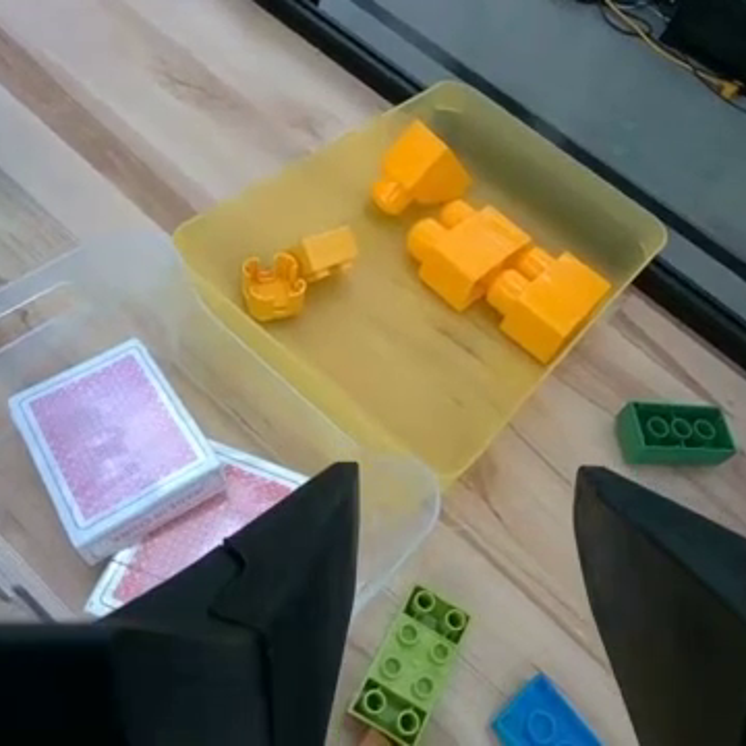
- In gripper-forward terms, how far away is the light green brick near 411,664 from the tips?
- 0.136m
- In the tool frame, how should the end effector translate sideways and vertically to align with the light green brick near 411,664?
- 0.009m left, then 0.166m down
